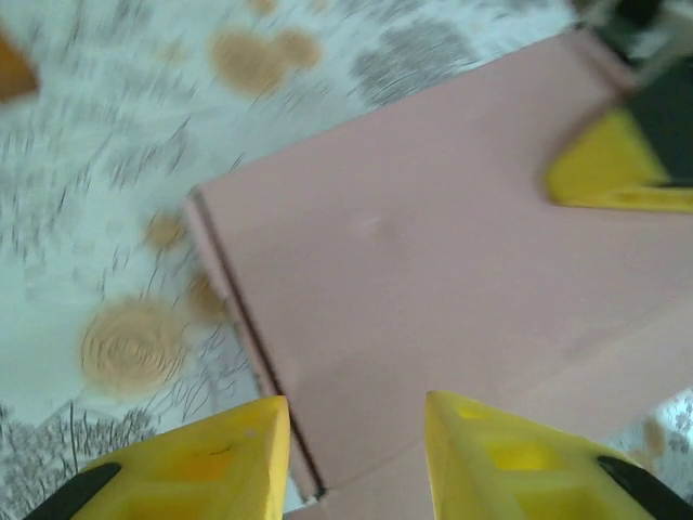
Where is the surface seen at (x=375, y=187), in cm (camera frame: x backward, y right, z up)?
(-17.3, 1.0, 3.0)

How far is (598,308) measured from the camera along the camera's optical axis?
161 mm

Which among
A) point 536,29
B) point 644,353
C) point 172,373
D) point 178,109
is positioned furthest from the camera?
point 536,29

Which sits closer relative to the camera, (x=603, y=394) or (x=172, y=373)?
(x=603, y=394)

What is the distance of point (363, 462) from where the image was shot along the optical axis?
0.455ft

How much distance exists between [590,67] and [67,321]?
0.260 m

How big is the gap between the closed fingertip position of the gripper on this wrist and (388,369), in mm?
57

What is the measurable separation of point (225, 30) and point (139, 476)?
0.257 m

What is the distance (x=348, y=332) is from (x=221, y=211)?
0.068 m

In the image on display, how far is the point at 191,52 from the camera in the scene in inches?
9.20

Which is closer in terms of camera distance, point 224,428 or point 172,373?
point 224,428

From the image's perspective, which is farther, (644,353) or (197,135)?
(197,135)

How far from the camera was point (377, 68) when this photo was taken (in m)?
0.308

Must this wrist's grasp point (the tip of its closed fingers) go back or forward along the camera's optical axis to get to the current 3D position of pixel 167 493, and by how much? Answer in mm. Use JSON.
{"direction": "back", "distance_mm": 35}

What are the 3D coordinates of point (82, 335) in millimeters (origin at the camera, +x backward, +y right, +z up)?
(-168, -108, -30)

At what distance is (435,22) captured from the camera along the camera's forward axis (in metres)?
0.366

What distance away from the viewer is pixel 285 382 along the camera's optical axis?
14.5 centimetres

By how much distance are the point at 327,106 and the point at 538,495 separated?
0.836ft

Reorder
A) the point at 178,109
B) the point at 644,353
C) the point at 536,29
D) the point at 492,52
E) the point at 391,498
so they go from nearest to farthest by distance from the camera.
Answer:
the point at 391,498 < the point at 644,353 < the point at 178,109 < the point at 492,52 < the point at 536,29

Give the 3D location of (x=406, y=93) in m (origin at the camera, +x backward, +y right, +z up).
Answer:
(-0.315, 0.042, 0.125)

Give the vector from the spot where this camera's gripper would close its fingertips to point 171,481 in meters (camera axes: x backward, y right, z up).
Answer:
(0.033, -0.028, 0.002)

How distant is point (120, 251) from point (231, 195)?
0.198ft

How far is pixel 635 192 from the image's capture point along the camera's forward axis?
0.160 meters

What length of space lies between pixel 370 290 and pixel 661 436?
33.6 centimetres

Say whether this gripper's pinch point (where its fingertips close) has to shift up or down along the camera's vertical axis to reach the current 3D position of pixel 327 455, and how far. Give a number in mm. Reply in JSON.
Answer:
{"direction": "down", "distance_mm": 30}

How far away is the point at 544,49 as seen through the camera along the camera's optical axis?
0.204 meters

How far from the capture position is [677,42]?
7.61 inches
